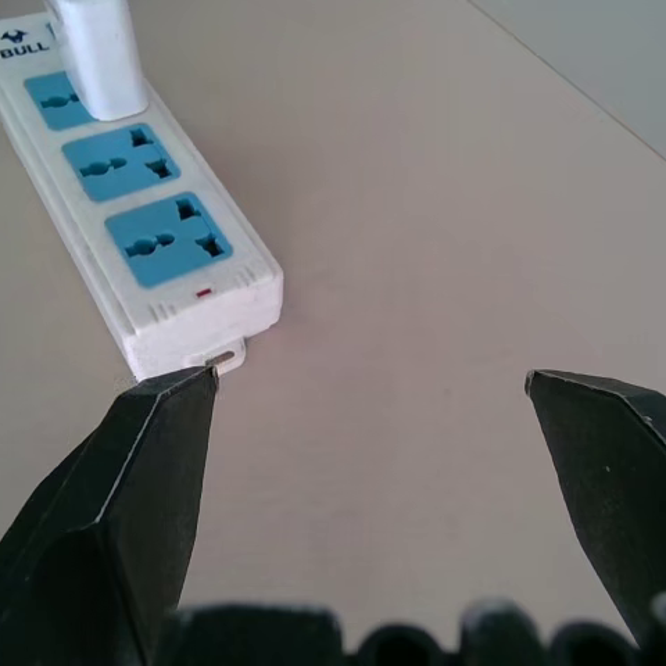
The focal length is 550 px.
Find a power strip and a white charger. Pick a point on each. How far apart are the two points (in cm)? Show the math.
Power strip: pixel (183, 278), depth: about 18.0 cm
White charger: pixel (93, 33), depth: about 18.9 cm
Gap in the image plane: about 9.3 cm
Depth gap = 18.9 - 18.0 = 0.9 cm
Distance = sqrt(gap in the image plane^2 + depth gap^2) = sqrt(9.3^2 + 0.9^2) = 9.3 cm
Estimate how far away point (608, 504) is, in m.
0.076
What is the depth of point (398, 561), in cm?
18.3
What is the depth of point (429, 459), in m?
0.204
